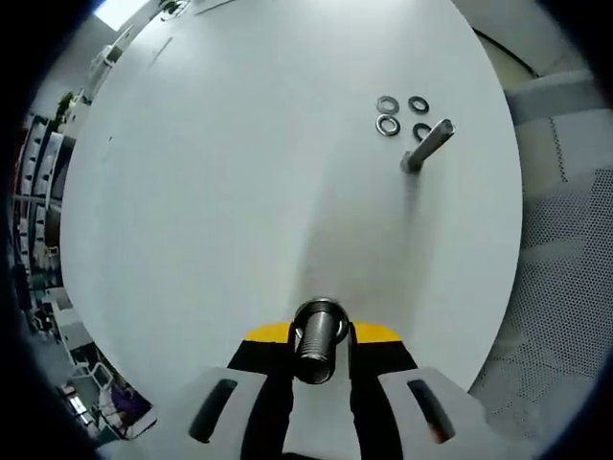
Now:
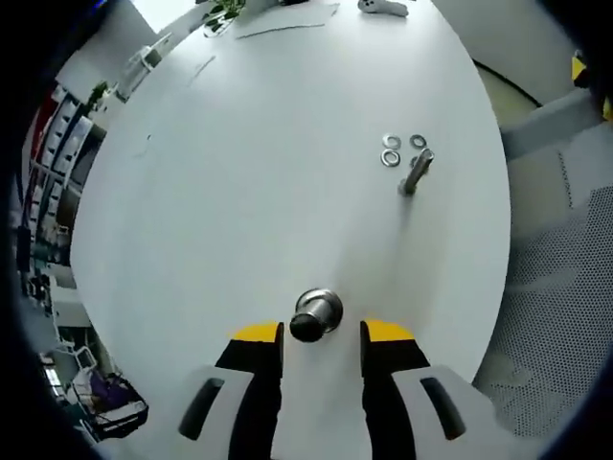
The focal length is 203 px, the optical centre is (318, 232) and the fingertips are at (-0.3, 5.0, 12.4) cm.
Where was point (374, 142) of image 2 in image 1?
[366, 107]
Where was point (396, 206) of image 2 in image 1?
[399, 186]
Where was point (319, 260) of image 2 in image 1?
[315, 252]
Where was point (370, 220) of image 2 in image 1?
[370, 205]
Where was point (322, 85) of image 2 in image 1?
[297, 48]
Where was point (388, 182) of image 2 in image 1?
[387, 156]
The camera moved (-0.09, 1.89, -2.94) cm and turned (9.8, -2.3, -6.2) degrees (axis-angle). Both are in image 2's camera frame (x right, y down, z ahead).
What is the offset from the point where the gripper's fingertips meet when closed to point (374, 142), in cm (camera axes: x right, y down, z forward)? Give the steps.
Same point in image 1: (366, 107)
Lens distortion: too large to triangulate
Estimated depth ≈ 18.5 cm
Right of the camera ≈ 5.6 cm
Down from the camera ≈ -9.1 cm
From the fingertips = (right, down, depth) − fingertips = (5.6, -9.1, 18.5) − (-0.3, 5.0, 12.4) = (5.9, -14.1, 6.1) cm
If I closed now, would that point be between the fingertips? no
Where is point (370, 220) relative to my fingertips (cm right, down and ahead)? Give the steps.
Same point in image 1: (370, 205)
Lens distortion: small
Corrected for the turn = (370, 205) rotated by (-9.8, 2.3, 6.2) degrees = (379, 246)
Disparity in y = 246 − 220 = 26 px
Pixels from centre = 246 − 232 = 14 px
Depth = (focal length × move down − pixels from centre × move ahead) / disparity = (203 × 1.89 − 14 × (-2.94)) / 26 = (383.67 − (-41.16)) / 26 = 424.83 / 26 = 16.3 cm
Right of the camera = (x − centre x) × depth / focal length = (370 − 318) × 16.3 / 203 = 4.2 cm
Down from the camera = (y − centre y) × depth / focal length = (220 − 232) × 16.3 / 203 = -1.0 cm
From the fingertips = (right, down, depth) − fingertips = (4.2, -1.0, 16.3) − (-0.3, 5.0, 12.4) = (4.5, -6.0, 3.9) cm
If I closed now, would that point be between the fingertips? no
